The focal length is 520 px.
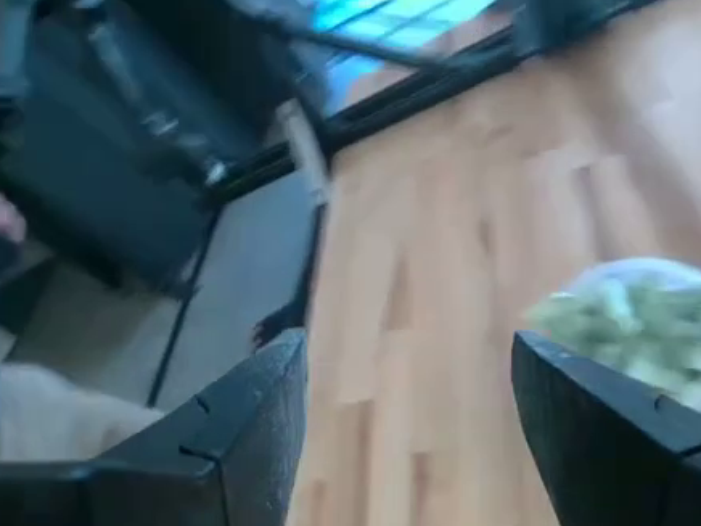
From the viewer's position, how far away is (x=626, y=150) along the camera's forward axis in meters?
0.483

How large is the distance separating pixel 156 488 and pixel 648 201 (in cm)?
48.3

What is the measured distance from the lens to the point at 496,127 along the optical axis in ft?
2.007

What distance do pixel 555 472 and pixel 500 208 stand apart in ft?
1.548

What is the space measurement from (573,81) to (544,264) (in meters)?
0.254

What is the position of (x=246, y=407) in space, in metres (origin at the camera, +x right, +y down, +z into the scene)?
(-0.014, 0.020, 0.072)

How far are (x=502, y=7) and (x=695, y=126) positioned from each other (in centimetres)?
37.3

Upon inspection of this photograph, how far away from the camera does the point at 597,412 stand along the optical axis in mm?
73

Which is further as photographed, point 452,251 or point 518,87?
point 518,87

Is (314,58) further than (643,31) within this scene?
Yes

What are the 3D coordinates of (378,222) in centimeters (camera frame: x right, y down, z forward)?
(3.5, -4.9, 63.4)

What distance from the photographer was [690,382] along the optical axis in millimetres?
273

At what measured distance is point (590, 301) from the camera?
31.9 centimetres

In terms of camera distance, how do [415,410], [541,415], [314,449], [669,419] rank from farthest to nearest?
[314,449], [415,410], [541,415], [669,419]

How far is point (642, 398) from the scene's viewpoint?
0.073 meters

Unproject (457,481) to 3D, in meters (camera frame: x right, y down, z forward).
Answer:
(0.082, 0.166, 0.394)

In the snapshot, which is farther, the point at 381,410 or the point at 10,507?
the point at 381,410

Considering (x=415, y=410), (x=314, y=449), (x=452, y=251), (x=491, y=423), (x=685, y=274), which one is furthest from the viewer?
(x=452, y=251)

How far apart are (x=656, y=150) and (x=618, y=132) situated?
4.9 cm

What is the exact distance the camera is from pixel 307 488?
0.470 meters

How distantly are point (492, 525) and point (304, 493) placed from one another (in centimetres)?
17.7

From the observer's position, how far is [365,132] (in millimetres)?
763

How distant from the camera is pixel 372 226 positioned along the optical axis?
639mm
